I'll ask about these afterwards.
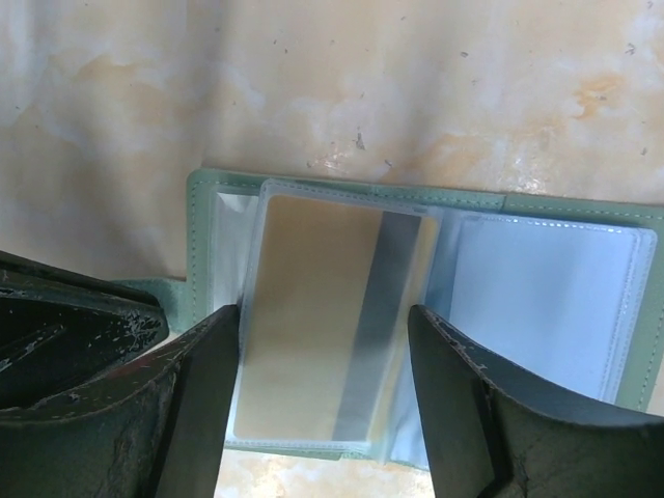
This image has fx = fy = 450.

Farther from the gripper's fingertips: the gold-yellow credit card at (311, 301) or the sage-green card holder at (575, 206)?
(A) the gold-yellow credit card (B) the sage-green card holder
B
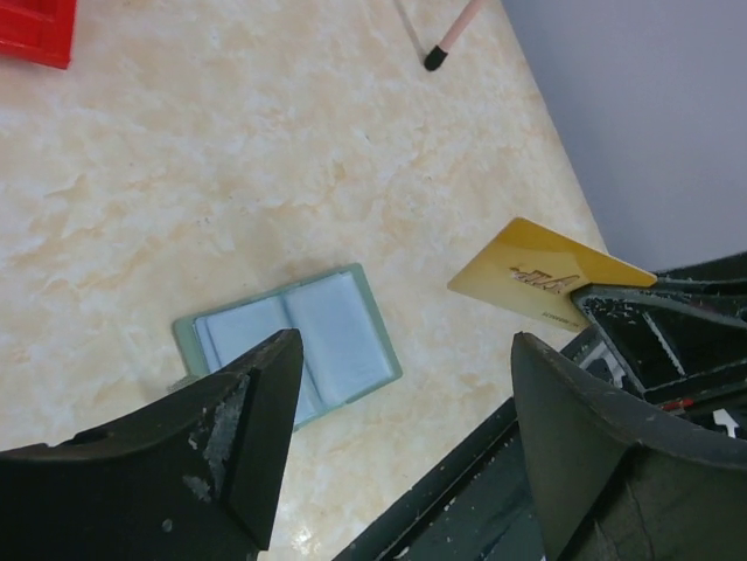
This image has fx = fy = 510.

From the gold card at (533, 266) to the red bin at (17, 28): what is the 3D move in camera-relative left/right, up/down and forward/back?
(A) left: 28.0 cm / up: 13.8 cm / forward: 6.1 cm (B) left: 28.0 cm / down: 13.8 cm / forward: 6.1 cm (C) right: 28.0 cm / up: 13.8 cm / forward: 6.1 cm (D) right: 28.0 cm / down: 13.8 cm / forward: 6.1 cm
A
